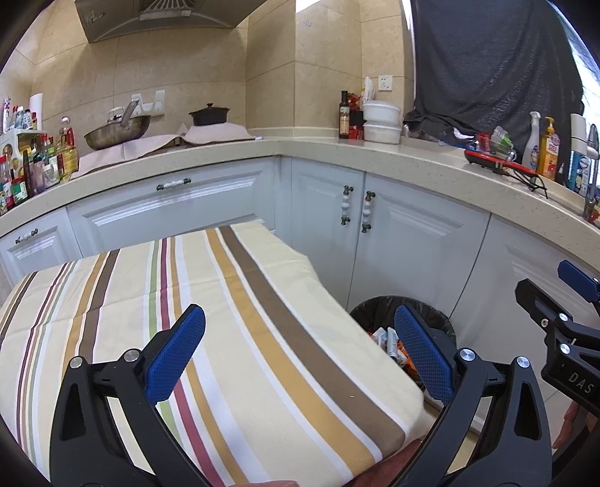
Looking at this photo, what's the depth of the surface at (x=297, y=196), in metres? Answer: 0.842
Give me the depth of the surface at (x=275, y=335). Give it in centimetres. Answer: 25.4
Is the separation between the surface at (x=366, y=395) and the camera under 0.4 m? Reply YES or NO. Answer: YES
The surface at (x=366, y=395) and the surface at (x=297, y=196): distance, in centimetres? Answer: 73.6
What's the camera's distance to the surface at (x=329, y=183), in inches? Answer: 27.2
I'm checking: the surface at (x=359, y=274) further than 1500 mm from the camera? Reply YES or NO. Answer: NO
